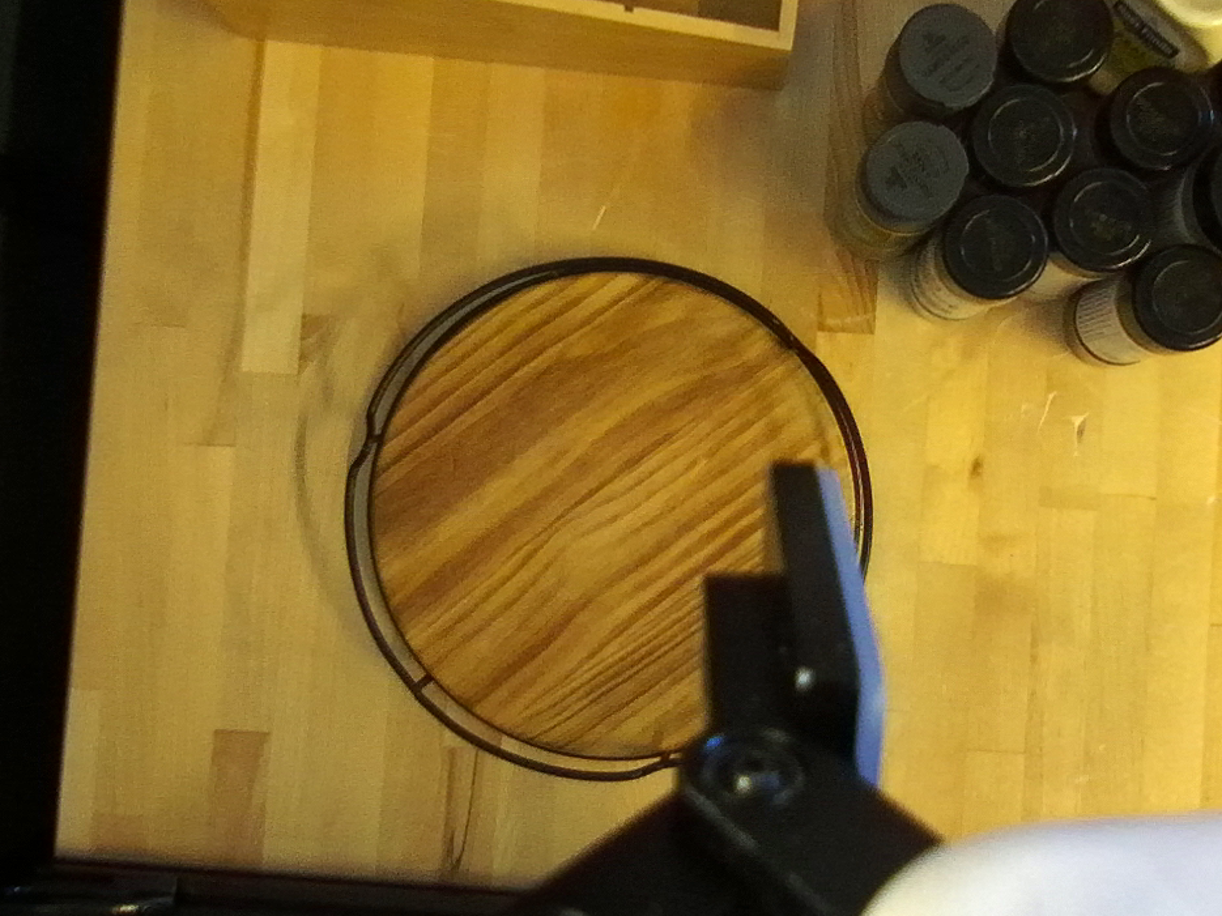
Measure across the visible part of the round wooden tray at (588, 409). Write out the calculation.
Actual size: about 24.5 cm
Opposite edges: (411, 688), (767, 311)
Size in pixels = sqrt((767 - 411)^2 + (688 - 311)^2) = 519 px
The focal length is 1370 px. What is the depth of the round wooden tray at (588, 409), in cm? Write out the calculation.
Depth = focal length * actual size / size in pixels = 1370 * 24.5 / 519 = 64.7 cm
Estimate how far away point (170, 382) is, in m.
0.678
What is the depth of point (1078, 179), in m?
0.566
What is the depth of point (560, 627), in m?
0.646
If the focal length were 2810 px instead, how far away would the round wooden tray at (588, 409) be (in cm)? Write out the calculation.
Depth = focal length * actual size / size in pixels = 2810 * 24.5 / 519 = 132.6 cm
